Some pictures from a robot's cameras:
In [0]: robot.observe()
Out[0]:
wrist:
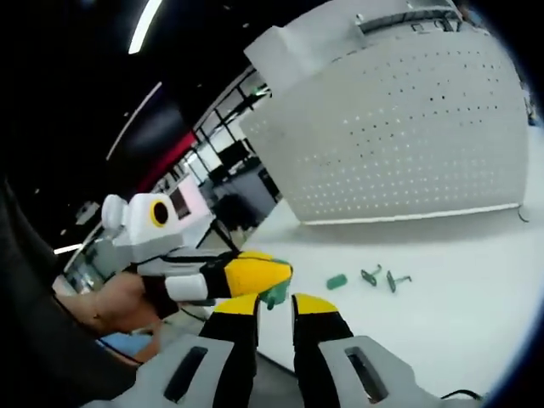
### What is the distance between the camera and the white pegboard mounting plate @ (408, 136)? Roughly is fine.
24 centimetres

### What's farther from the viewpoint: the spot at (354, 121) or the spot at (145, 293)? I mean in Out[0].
the spot at (354, 121)

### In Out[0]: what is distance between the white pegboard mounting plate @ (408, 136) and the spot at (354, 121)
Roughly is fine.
11 centimetres

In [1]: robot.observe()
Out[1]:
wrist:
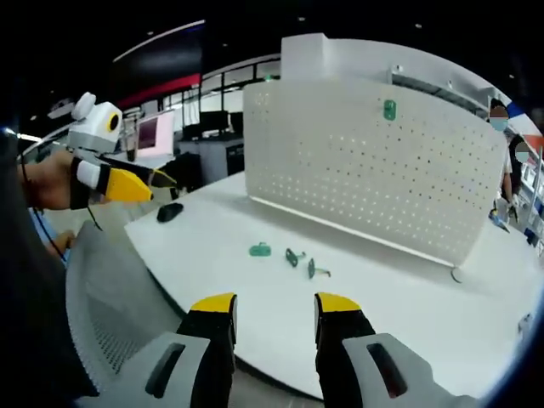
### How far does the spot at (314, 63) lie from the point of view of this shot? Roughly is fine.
201 centimetres

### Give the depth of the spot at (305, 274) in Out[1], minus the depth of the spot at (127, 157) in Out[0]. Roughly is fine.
-31 centimetres

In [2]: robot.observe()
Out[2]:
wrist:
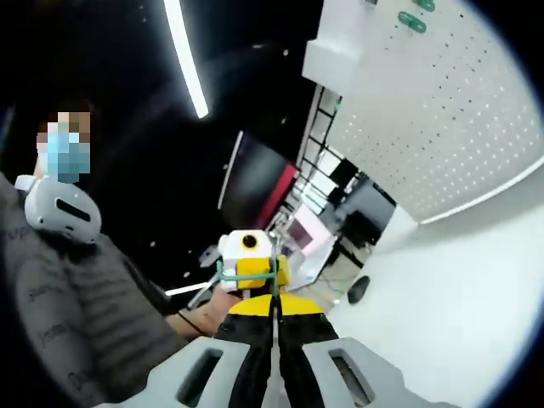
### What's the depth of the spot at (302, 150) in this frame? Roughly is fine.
521 centimetres

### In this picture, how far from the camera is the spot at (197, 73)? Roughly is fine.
119 centimetres

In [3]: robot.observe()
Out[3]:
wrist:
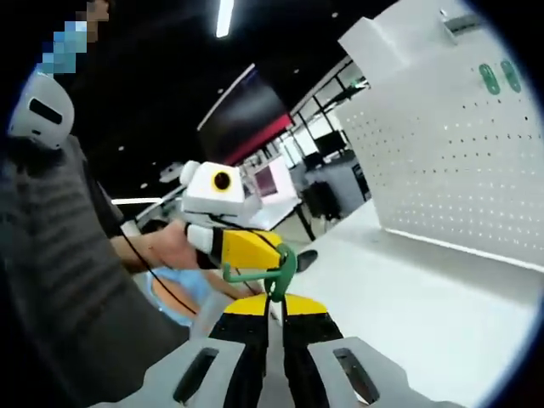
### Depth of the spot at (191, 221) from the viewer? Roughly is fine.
18 centimetres

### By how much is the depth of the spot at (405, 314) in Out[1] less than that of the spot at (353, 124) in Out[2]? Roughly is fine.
13 centimetres

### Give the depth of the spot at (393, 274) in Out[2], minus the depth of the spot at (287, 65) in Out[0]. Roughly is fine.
-165 centimetres

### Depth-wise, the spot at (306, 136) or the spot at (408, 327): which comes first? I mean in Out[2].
the spot at (408, 327)

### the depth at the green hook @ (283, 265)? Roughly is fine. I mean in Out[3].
11 centimetres

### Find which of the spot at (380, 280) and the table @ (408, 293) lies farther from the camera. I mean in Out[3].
the spot at (380, 280)

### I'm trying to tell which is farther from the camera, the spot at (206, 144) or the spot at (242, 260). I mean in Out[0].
the spot at (206, 144)

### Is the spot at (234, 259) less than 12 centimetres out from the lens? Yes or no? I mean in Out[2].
no

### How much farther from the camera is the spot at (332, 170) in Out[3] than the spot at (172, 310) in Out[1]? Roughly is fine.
223 centimetres

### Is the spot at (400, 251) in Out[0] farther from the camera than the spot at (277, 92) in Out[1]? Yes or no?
no

